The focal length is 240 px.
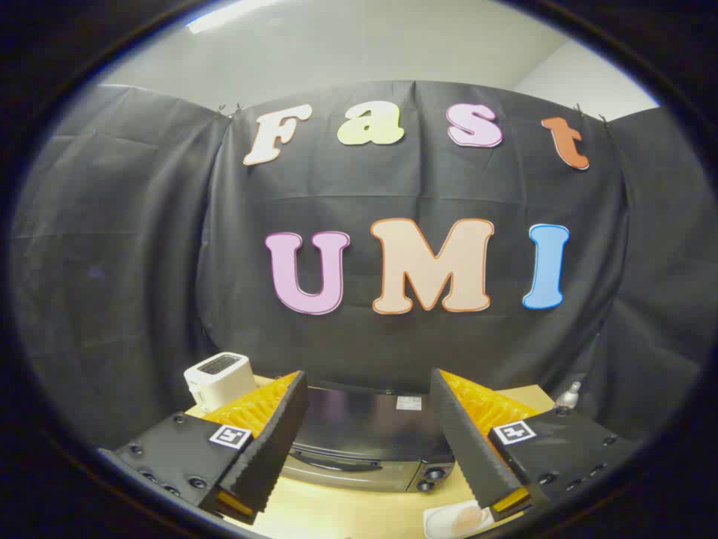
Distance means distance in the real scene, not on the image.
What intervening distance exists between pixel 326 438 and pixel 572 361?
0.91m

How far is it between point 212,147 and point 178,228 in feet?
1.49

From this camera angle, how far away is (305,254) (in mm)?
761

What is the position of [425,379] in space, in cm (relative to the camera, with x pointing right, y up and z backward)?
(21.5, -40.9, -70.3)

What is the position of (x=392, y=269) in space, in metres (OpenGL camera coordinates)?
(0.094, -0.001, -0.686)

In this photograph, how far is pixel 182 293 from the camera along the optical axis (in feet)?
2.70

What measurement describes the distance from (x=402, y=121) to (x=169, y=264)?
1051 mm

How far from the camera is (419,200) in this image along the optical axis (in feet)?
2.18

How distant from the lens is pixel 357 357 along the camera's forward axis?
29.25 inches

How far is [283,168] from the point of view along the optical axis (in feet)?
2.56

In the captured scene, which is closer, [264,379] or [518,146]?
[518,146]

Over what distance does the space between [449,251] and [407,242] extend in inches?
4.79

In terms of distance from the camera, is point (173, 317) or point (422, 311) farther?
point (173, 317)

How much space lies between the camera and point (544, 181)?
575 mm

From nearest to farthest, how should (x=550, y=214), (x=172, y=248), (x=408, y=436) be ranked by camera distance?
(x=408, y=436)
(x=550, y=214)
(x=172, y=248)

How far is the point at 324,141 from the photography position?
74.3 centimetres

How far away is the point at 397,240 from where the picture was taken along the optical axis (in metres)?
0.68
